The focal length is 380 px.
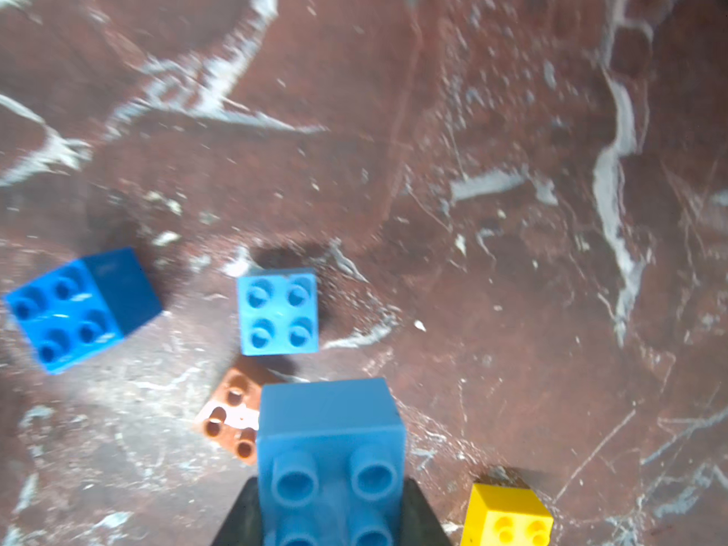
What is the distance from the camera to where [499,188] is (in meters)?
0.18

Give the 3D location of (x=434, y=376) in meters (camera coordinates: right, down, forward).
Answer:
(0.034, 0.048, 0.188)

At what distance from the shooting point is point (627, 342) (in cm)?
19.8

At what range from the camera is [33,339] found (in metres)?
0.12

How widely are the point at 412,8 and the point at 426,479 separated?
0.21 meters

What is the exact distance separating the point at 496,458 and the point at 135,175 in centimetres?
21.6

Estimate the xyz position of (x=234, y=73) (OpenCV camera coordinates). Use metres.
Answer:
(-0.056, -0.079, 0.157)

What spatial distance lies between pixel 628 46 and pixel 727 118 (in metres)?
0.06

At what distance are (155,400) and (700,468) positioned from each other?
283 mm

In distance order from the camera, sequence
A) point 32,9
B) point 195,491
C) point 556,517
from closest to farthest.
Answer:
point 32,9 → point 195,491 → point 556,517

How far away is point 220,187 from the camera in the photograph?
6.41 inches

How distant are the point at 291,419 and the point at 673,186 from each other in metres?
0.20

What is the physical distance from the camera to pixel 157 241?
0.533 ft

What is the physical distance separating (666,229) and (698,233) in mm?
16

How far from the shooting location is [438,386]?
18.9 cm

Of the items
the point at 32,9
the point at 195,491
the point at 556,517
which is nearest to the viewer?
the point at 32,9

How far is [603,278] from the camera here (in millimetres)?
191

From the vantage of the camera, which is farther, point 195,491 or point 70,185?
point 195,491

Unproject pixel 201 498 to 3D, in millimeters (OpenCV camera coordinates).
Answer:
(-84, 108, 183)

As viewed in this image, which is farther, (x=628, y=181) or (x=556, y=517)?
(x=556, y=517)

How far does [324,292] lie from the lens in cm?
17.6

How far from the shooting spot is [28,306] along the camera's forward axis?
125 mm

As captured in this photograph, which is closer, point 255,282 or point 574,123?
point 255,282
